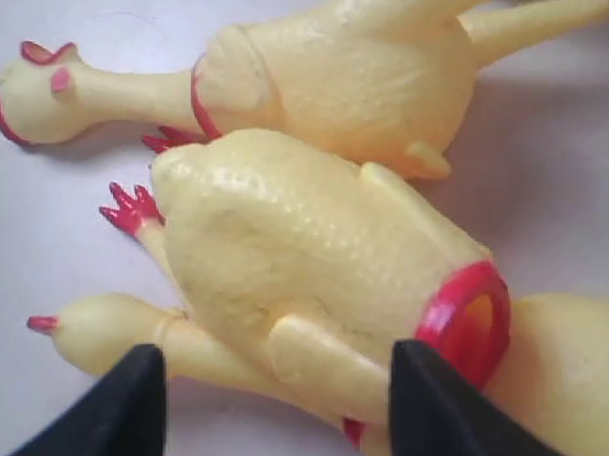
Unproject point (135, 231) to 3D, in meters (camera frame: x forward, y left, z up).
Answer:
(0.335, 0.089, -0.002)

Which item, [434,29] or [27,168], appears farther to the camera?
[27,168]

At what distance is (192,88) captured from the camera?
302 millimetres

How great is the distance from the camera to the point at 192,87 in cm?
30.2

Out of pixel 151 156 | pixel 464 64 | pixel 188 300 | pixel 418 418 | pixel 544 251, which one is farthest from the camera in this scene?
pixel 151 156

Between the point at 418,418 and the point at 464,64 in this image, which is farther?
the point at 464,64

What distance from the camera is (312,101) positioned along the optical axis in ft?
0.864

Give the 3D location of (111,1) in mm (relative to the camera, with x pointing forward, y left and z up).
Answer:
(411, 126, 147)

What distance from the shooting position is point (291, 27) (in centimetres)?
26.4

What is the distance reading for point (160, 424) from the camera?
113 mm

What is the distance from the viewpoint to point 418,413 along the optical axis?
10.2 cm

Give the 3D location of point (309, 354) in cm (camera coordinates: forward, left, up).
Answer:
(20.4, -0.2, -4.0)

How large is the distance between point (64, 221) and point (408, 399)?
299 millimetres

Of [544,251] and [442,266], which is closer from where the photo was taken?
[442,266]

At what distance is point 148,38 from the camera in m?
0.393

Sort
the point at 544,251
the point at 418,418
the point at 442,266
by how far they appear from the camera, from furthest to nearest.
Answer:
the point at 544,251 > the point at 442,266 > the point at 418,418

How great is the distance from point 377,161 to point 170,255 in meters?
0.097

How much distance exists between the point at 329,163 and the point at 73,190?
0.206 metres

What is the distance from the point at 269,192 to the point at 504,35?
13.4 centimetres

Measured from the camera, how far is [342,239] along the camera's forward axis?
19.8cm

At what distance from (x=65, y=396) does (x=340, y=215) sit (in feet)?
0.666

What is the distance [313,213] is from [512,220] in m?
0.133

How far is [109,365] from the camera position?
27.7 cm
